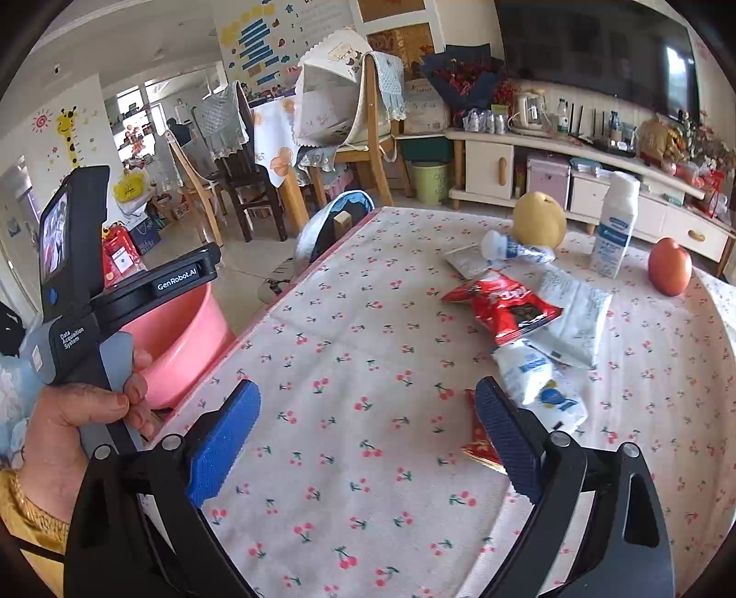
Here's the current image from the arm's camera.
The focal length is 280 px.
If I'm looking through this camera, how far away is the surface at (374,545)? Roughly 5.4 inches.
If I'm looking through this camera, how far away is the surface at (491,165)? Roughly 46.3 inches.
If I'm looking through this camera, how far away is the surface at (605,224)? Roughly 9.8 inches.
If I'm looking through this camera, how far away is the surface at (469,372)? Roughly 9.0 inches.
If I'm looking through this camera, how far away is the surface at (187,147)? Roughly 54.9 inches.
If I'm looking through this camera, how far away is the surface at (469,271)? Roughly 12.6 inches.
